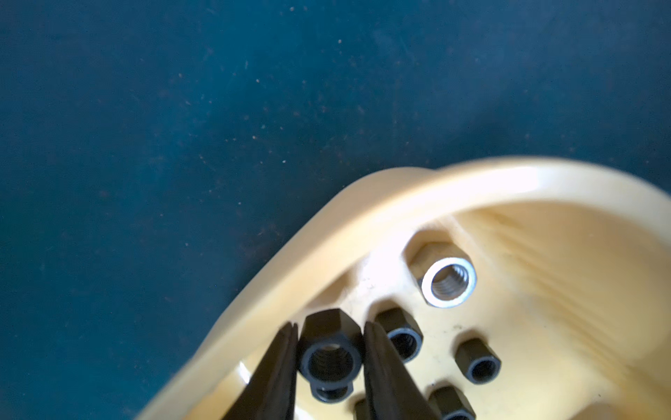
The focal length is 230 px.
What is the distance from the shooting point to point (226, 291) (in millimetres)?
111

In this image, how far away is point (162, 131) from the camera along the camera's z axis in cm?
9.0

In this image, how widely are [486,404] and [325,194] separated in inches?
5.98

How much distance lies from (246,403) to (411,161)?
0.306 ft

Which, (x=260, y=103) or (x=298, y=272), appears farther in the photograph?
(x=260, y=103)

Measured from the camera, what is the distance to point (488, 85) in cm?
9.2

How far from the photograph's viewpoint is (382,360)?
0.074 meters

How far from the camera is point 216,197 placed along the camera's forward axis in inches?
3.87

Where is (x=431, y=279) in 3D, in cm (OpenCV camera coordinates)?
(4.1, 2.9, 9.7)

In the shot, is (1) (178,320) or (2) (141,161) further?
(1) (178,320)

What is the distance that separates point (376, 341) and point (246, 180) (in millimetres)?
76

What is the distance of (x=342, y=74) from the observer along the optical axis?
0.088 meters

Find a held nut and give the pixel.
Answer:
(330, 349)

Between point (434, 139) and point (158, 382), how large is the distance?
0.178 metres

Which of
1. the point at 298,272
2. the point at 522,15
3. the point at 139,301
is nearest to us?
the point at 298,272

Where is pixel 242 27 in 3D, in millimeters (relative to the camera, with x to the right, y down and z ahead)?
(-31, -58, 82)

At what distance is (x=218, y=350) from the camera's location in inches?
2.55

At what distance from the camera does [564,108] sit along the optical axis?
9.6cm
